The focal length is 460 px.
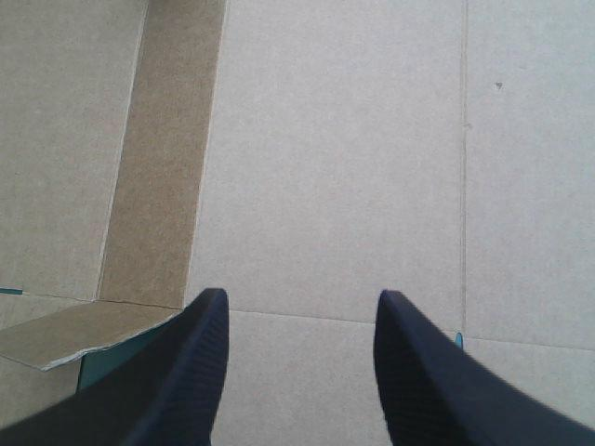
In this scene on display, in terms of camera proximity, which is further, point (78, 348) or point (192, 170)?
point (192, 170)

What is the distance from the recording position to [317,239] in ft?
1.097

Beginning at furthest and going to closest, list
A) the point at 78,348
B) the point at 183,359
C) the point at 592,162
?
the point at 592,162 → the point at 78,348 → the point at 183,359

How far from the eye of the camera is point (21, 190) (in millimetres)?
382

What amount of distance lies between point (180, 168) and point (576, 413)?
0.319 meters

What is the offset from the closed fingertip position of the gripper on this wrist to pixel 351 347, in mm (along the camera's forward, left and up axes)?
(188, -36, -66)

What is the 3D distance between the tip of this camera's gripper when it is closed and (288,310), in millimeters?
206

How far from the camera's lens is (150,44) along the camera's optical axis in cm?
39.6

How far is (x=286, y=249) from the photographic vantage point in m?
0.335

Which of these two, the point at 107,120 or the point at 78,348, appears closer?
the point at 78,348

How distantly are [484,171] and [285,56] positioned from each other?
0.588ft

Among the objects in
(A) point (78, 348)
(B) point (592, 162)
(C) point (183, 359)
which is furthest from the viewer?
(B) point (592, 162)

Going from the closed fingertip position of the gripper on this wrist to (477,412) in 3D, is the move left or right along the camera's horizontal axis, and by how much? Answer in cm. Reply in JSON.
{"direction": "right", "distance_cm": 2.5}

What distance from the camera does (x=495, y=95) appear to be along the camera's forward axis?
345mm

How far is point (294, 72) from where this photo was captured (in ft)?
1.218

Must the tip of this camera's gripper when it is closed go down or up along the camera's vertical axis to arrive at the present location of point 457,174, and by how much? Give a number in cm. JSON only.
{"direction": "up", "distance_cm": 5.2}

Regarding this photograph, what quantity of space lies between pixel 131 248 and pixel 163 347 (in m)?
0.282

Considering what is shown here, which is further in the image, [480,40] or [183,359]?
[480,40]

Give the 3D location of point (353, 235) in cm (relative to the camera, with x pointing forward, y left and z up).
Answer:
(33.2, -4.1, -2.5)

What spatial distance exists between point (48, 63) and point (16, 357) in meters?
0.268

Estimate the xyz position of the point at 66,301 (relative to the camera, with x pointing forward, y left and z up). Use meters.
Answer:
(0.352, 0.175, -0.076)

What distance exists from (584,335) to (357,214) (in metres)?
0.166

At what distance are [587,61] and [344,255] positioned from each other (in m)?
0.230

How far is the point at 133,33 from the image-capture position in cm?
40.2

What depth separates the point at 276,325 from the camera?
0.319 meters

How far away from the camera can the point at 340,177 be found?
344 mm

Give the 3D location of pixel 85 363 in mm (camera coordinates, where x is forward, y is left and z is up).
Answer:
(335, 152, -117)
